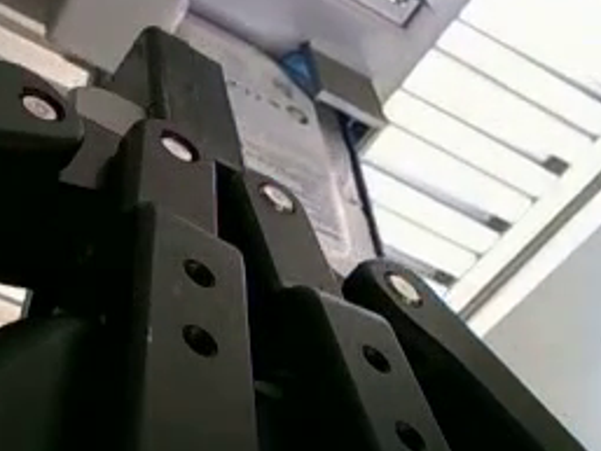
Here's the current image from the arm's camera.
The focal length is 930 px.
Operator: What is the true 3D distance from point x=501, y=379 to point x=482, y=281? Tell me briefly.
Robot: 0.383 m or so.
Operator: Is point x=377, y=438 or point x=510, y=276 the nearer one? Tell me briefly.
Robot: That would be point x=377, y=438.
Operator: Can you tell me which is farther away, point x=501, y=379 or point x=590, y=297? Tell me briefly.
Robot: Probably point x=590, y=297.
